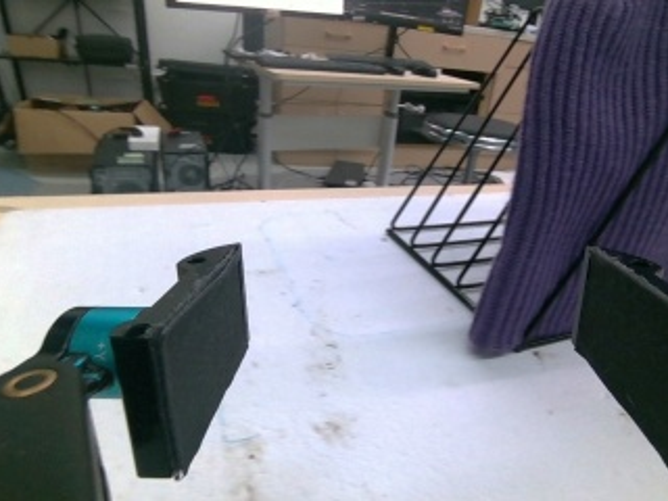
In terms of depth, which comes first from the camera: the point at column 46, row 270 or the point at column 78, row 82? The point at column 46, row 270, it seems.
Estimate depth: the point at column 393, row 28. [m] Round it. About 1.92 m.
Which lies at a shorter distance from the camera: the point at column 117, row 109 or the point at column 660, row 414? The point at column 660, row 414 sits closer.
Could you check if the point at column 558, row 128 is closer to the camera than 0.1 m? no
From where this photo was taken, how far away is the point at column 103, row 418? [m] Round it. That's 0.19 m.
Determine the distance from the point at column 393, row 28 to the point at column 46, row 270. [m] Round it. The distance is about 1.94 m.
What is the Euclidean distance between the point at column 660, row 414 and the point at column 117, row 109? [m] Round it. It comes to 2.66 m.
